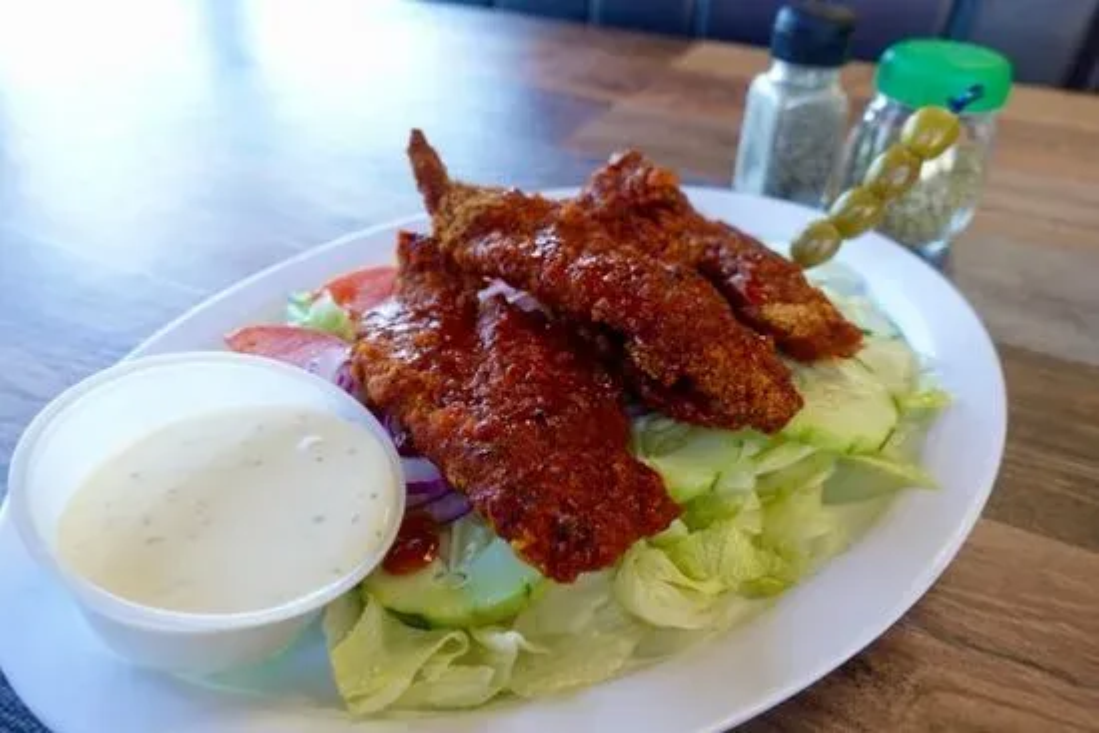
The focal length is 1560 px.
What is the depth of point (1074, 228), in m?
0.615
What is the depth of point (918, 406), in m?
0.468
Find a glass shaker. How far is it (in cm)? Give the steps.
Location: (954, 166)
Endpoints: (910, 246), (950, 40)
Size in the image = sqrt((950 - 910)^2 + (246 - 40)^2) = 210 px
Real size ≈ 7.8 cm
Distance = focal length * real size / size in the image = 1560 * 7.8 / 210 = 57.9 cm
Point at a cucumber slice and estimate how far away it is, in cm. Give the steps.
Location: (460, 588)
Endpoints: (376, 598), (540, 580)
Size in the image = sqrt((540 - 376)^2 + (598 - 580)^2) = 165 px
Real size ≈ 4.3 cm
Distance = focal length * real size / size in the image = 1560 * 4.3 / 165 = 40.7 cm
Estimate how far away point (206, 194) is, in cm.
64.2
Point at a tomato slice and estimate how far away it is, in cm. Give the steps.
Location: (292, 348)
Endpoints: (228, 334), (346, 358)
Size in the image = sqrt((346 - 228)^2 + (358 - 334)^2) = 120 px
Real size ≈ 3.7 cm
Distance = focal length * real size / size in the image = 1560 * 3.7 / 120 = 48.1 cm
